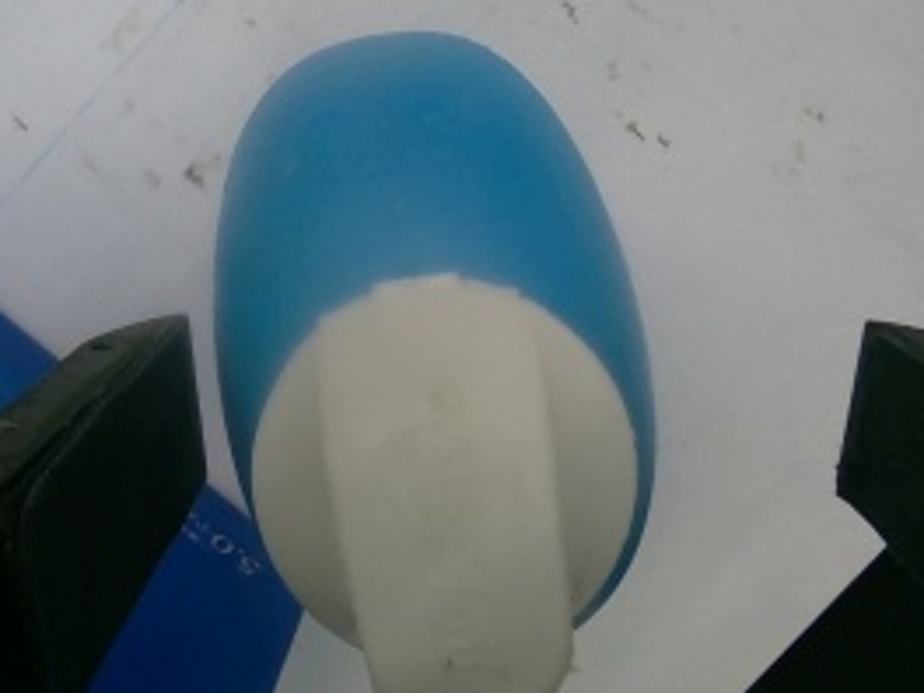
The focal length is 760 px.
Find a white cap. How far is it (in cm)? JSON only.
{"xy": [446, 435], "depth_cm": 5.7}
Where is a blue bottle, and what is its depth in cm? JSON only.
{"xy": [432, 344], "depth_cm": 6.1}
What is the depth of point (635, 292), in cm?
25.2
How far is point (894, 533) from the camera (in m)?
0.087
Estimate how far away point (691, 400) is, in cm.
25.5
